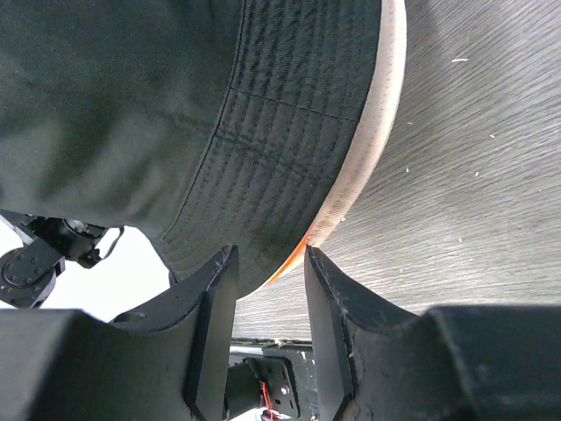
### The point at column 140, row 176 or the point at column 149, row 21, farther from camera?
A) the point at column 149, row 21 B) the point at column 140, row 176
B)

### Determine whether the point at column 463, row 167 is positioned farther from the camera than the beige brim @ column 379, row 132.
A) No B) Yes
B)

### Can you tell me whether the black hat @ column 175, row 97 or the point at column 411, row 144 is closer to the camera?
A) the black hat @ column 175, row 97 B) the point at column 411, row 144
A)

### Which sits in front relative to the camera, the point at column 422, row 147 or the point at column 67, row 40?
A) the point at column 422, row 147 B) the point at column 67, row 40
B)

